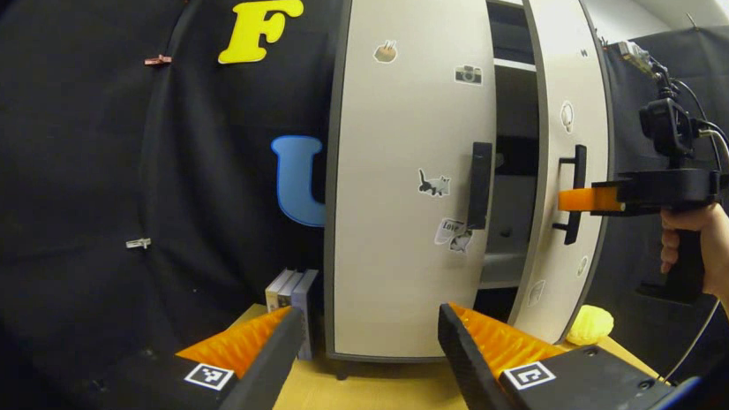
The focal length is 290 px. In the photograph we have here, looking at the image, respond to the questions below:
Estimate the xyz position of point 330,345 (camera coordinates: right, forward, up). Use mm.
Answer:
(-72, 526, -339)

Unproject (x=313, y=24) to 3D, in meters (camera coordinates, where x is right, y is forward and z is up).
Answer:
(-0.184, 0.784, 0.707)

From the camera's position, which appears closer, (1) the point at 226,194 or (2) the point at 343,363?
(2) the point at 343,363

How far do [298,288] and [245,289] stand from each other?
456 millimetres

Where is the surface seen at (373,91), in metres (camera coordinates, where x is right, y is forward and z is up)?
(0.015, 0.422, 0.207)

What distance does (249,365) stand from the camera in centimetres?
8.9

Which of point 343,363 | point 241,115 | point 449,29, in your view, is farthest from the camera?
point 241,115

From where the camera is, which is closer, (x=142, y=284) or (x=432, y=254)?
(x=432, y=254)

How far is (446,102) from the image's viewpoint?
41.5 cm

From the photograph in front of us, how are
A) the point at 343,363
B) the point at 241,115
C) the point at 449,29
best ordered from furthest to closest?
1. the point at 241,115
2. the point at 343,363
3. the point at 449,29

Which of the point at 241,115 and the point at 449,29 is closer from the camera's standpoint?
the point at 449,29

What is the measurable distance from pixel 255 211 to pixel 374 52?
693mm

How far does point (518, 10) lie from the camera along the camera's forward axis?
0.382 metres

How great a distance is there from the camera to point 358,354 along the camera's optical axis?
0.523m

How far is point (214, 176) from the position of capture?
851 mm

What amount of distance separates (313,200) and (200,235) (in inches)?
17.94

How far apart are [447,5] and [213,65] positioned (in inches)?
32.36

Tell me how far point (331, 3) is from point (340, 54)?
0.645 m

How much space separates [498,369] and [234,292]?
42.49 inches

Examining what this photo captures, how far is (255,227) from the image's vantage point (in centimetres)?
90.8

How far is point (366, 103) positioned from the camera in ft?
1.398

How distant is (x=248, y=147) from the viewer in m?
0.858

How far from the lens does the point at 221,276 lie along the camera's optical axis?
3.082ft
